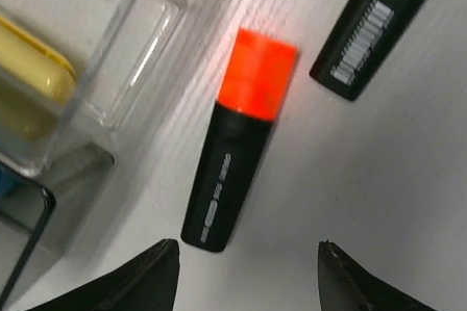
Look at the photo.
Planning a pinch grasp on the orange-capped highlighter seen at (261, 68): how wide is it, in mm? 25 millimeters.
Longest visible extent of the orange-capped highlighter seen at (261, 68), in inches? 4.0 inches.
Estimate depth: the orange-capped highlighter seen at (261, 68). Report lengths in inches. 6.7 inches.
